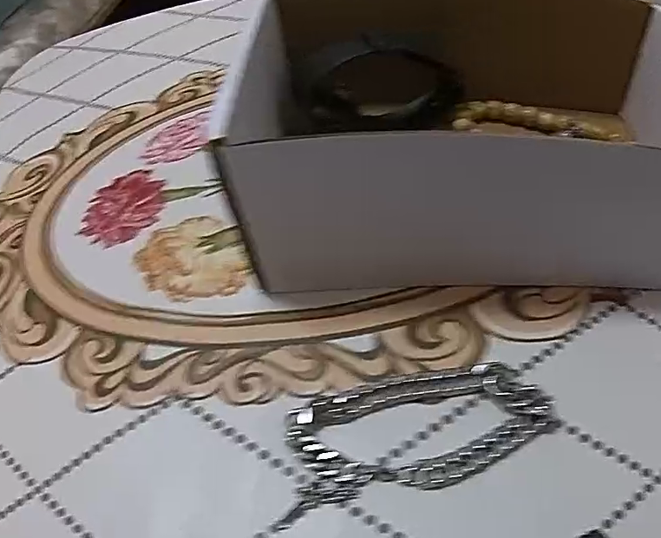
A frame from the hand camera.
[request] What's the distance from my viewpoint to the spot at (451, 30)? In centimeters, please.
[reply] 22 centimeters
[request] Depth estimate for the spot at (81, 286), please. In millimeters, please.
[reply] 209 millimeters
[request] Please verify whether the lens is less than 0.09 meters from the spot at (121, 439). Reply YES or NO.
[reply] NO
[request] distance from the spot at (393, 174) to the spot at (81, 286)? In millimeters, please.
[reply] 141 millimeters
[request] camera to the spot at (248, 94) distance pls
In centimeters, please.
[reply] 17 centimeters
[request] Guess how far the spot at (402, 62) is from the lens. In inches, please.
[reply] 9 inches
